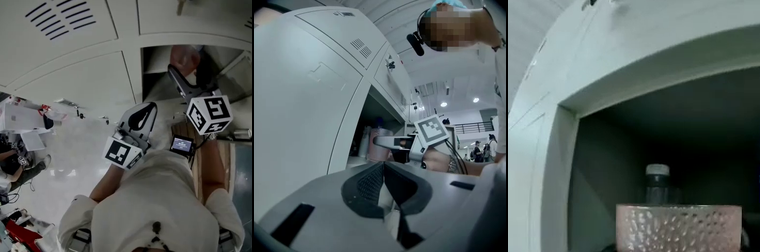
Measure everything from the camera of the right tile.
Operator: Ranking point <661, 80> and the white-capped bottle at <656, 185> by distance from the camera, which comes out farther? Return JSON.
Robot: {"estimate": "white-capped bottle at <656, 185>"}
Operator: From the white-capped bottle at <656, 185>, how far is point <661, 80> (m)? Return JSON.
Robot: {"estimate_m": 0.169}
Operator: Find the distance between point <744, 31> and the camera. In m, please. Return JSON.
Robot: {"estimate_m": 0.074}
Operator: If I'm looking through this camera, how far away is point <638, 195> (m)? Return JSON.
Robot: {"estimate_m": 0.235}
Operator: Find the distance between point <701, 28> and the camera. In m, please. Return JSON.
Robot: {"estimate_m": 0.090}
